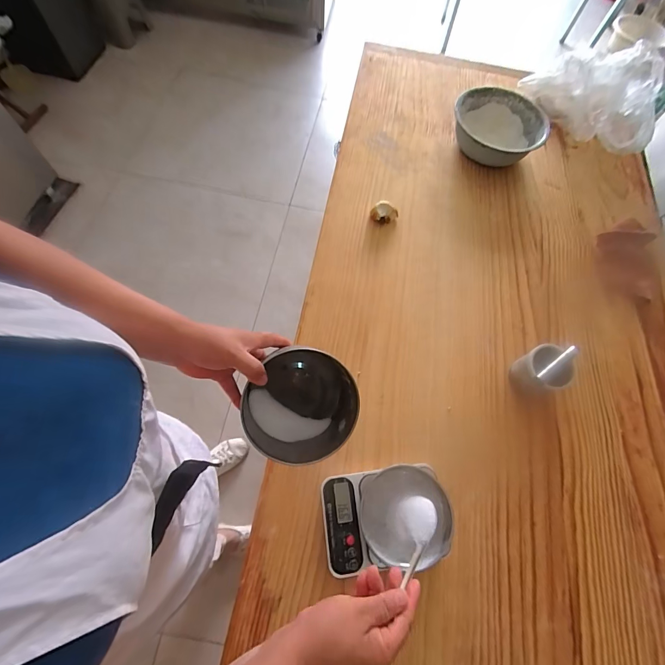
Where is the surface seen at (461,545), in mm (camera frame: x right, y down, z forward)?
(190, 310, 529)

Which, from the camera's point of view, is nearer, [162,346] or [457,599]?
[162,346]

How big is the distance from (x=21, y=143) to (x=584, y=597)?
189.8cm

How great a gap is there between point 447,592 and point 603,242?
724 mm

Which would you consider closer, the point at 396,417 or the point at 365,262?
the point at 396,417

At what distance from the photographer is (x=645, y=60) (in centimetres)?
73.0

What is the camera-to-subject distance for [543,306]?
68.6cm

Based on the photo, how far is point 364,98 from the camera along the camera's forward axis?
93.6 centimetres

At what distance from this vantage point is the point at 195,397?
3.828 ft

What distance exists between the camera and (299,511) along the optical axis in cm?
54.4

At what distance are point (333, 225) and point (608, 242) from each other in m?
0.577

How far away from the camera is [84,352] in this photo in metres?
0.247

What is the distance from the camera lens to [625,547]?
1.765ft

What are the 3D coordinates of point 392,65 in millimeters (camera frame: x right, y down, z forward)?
(169, -747, 981)

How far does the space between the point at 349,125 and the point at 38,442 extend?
89.1 cm

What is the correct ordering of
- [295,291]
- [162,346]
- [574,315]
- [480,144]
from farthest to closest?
[295,291]
[480,144]
[574,315]
[162,346]

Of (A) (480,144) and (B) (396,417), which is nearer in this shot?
(B) (396,417)

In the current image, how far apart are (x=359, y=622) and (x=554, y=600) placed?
1.205 ft

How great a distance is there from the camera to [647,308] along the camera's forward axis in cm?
66.4

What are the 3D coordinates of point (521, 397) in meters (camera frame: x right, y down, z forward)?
(0.330, 0.111, 0.619)

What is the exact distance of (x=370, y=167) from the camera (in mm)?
805

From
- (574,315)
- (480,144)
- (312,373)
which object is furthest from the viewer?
(480,144)

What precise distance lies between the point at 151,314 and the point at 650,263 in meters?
0.887
